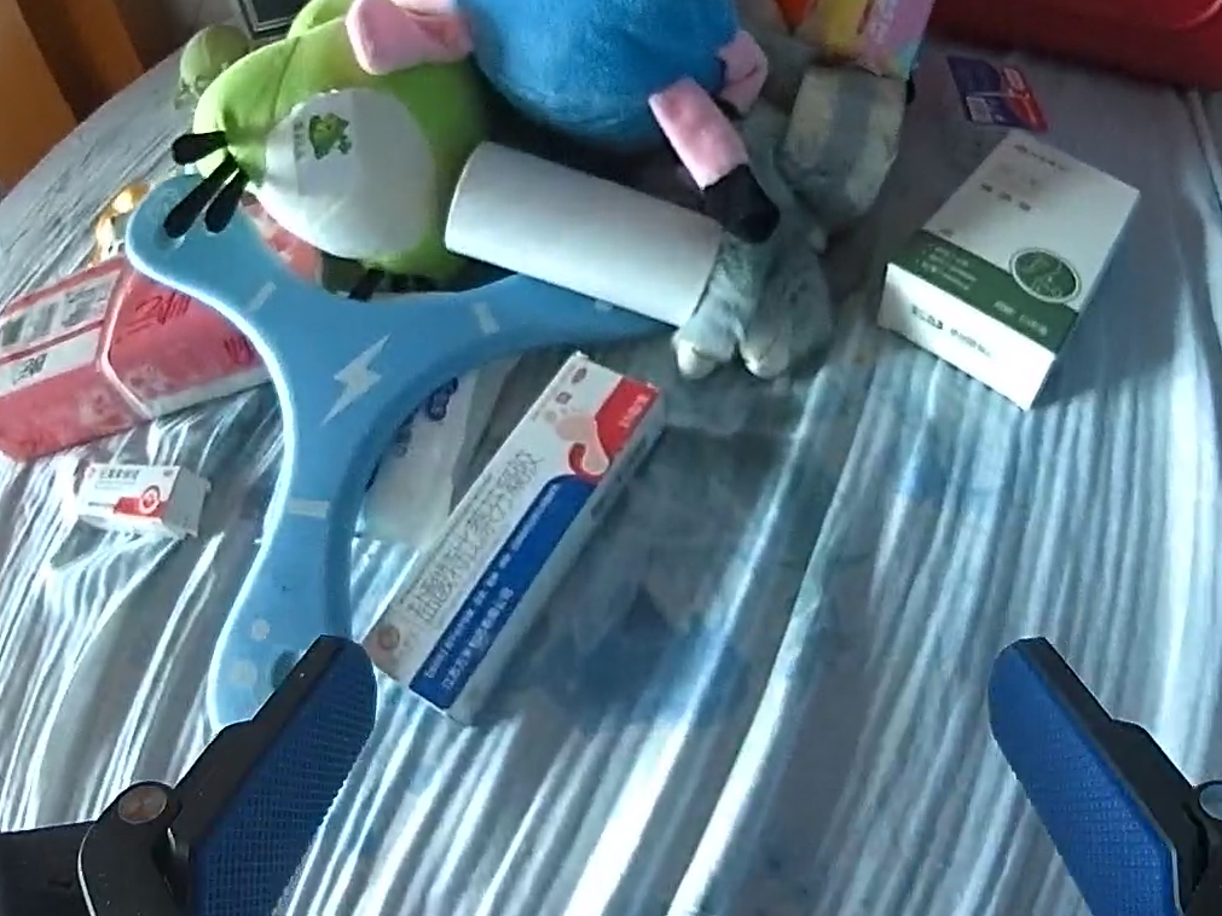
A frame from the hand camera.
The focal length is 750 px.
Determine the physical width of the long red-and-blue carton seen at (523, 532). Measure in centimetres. 4.3
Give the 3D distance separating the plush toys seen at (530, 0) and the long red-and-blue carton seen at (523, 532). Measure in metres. 0.185
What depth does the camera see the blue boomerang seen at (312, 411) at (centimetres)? 25.1
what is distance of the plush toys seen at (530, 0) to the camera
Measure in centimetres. 23.0
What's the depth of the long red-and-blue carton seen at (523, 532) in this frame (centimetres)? 23.6
